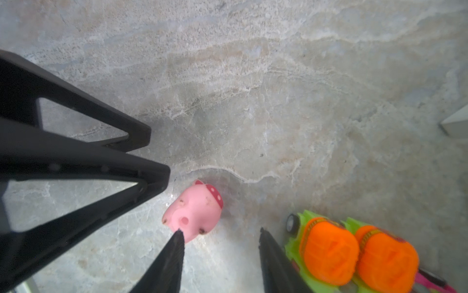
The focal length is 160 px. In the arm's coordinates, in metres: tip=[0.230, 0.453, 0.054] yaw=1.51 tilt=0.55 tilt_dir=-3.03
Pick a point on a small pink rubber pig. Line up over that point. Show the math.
Small pink rubber pig: pixel (192, 215)
Spot straight below the gripper: (224, 217)
Gap right in the image ≈ -0.018 m
Gap up in the image ≈ 0.010 m
Image right, in the arm's axes = (cos(yaw), sin(yaw)) = (cos(1.51), sin(1.51)) = (0.061, 0.998)
Image up, in the arm's axes = (-sin(yaw), cos(yaw)) = (-0.998, 0.061)
Move = gap right · image right + gap up · image up = -0.018 · (0.061, 0.998) + 0.010 · (-0.998, 0.061) = (-0.011, -0.017) m
Target = tip + move = (0.230, 0.453) + (-0.011, -0.017) = (0.219, 0.436) m
Distance to move = √((-0.011)² + (-0.017)²) = 0.02025 m
Lined up before moving (within 0.02 m)? 0.02025 ≥ 0.02, so no
